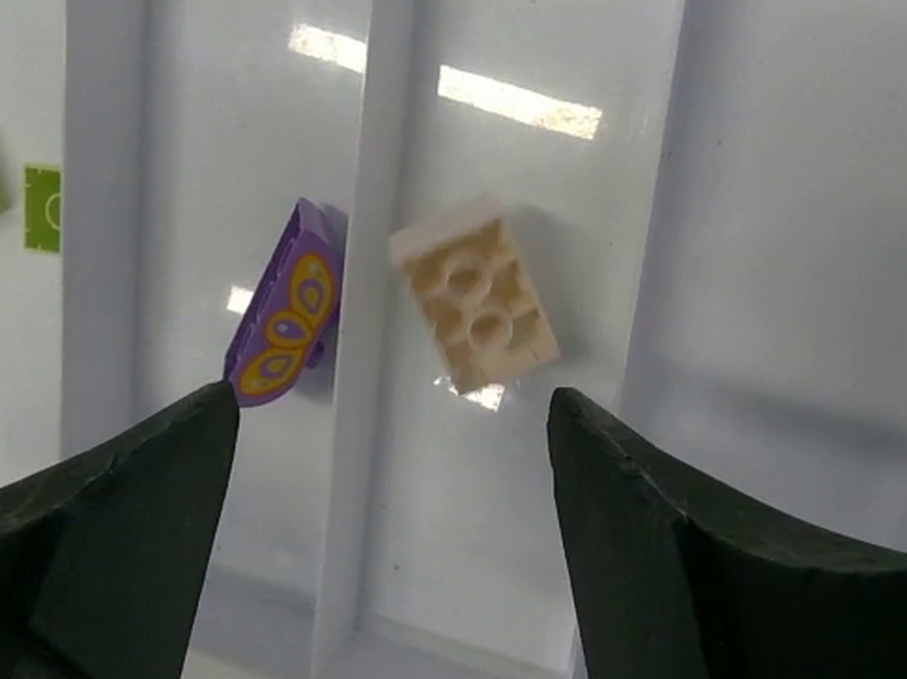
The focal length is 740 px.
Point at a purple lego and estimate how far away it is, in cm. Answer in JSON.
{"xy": [290, 315], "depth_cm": 21.8}
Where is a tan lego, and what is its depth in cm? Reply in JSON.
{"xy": [464, 270], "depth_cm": 21.0}
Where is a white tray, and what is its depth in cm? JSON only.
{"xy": [739, 55], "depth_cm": 19.4}
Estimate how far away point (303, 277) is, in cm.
21.4
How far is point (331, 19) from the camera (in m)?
0.23
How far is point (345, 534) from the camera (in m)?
0.25
